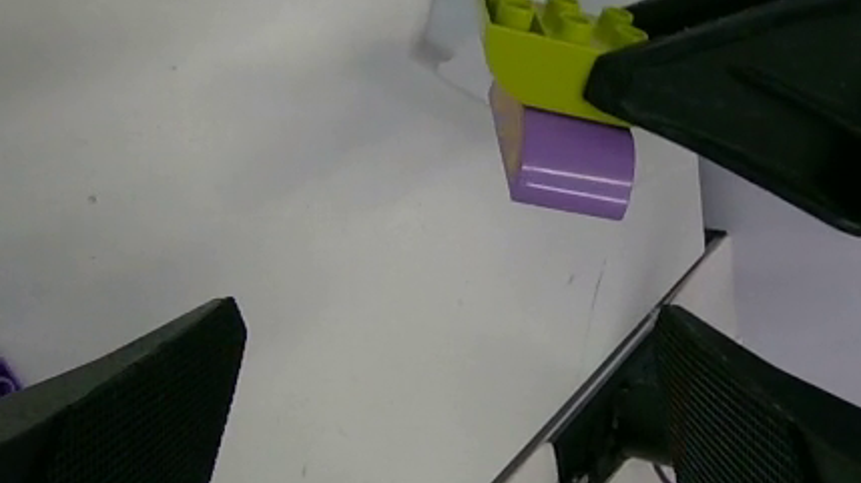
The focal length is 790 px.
The axial distance from the jaws to the lime green brick at (x=542, y=45) is 8cm.
The side-to-side move that centers the gripper on the lime green brick at (x=542, y=45) is 2cm to the right.
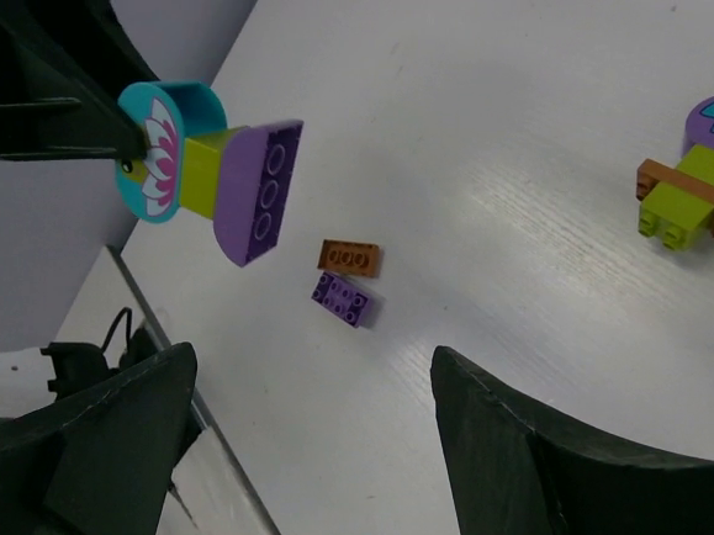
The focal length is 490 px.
The axial distance from the jaws to the lime green lego at (x=205, y=148) is 9cm.
The side-to-side move that centers the gripper on the lime green lego at (x=205, y=148) is 5cm to the left.
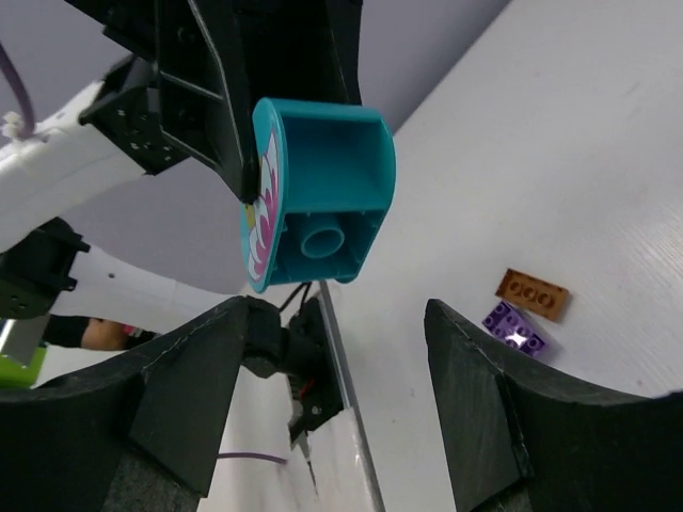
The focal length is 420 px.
The axial distance from the jaws to the orange lego at (x=531, y=293) is 14cm.
The side-to-side move that centers the gripper on the purple brick at (x=504, y=322) is 15cm to the right.
